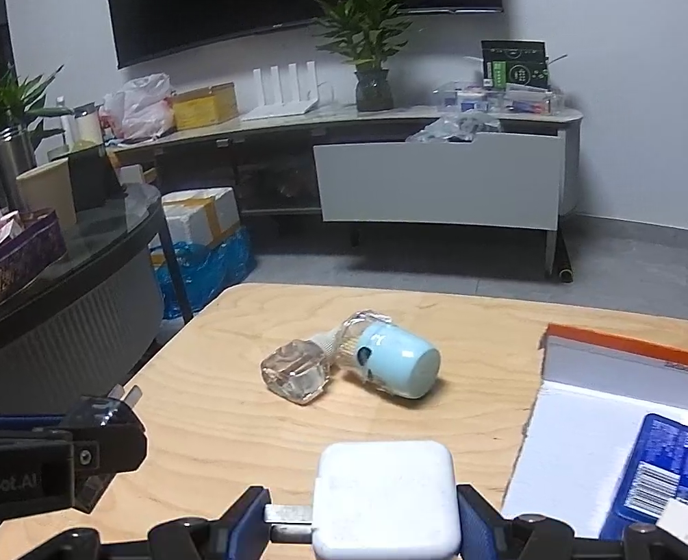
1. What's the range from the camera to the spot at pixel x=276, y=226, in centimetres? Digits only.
180.8
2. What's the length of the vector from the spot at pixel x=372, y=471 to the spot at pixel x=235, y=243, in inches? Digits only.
54.9
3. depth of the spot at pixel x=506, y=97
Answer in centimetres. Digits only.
131.7
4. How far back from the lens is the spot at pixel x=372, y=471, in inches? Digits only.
5.0
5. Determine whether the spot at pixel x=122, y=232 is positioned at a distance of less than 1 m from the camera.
yes
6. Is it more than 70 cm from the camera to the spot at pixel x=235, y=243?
yes
